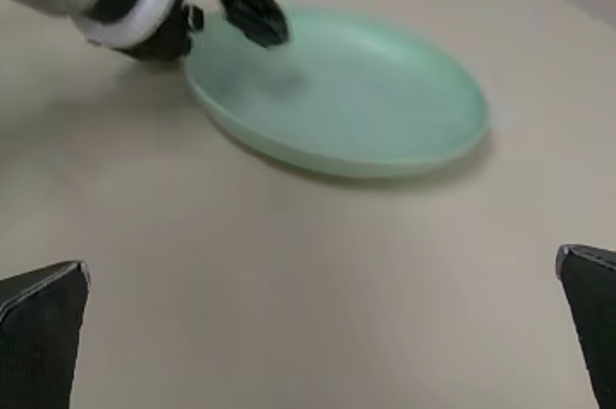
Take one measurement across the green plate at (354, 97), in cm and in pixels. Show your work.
Actual size ≈ 18.3 cm
Opposite edges: (189, 56), (486, 130)
Apparent size = √((486 - 189)² + (130 - 56)²) = 306 px
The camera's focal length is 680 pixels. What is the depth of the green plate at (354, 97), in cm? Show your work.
Distance from the camera = focal length · actual size / apparent size = 680 · 18.3 / 306 = 40.7 cm
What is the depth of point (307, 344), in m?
0.27
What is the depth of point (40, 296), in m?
0.08
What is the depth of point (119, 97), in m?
0.38
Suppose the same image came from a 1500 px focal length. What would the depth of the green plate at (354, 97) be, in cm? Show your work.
Distance from the camera = focal length · actual size / apparent size = 1500 · 18.3 / 306 = 89.7 cm
